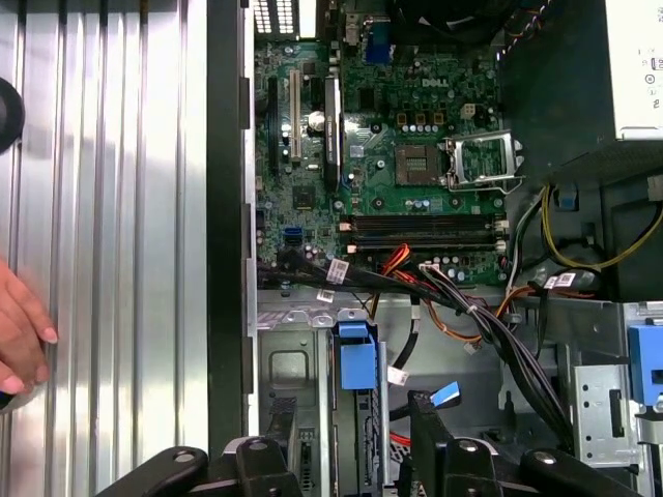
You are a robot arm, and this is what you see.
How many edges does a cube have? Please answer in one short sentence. A cube has twelve edges.
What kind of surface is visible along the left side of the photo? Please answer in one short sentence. It is a silvery, ridged surface that looks like metal.
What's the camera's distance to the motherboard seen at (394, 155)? 0.400 m.
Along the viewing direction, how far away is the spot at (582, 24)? 0.297 m.
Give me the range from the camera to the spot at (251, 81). 0.245 m.
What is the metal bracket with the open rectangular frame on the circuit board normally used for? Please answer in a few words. Holding a processor in place
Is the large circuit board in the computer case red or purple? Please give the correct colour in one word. Green
